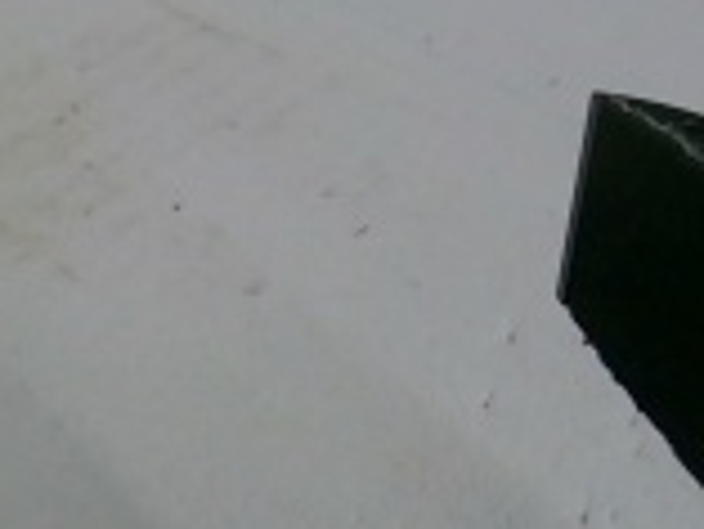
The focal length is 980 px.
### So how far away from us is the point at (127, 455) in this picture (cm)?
Roughly 18.5 cm from the viewpoint.

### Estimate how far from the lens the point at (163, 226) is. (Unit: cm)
About 22.9 cm.

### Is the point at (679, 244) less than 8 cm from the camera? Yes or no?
no

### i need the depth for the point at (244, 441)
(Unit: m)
That's 0.192 m.

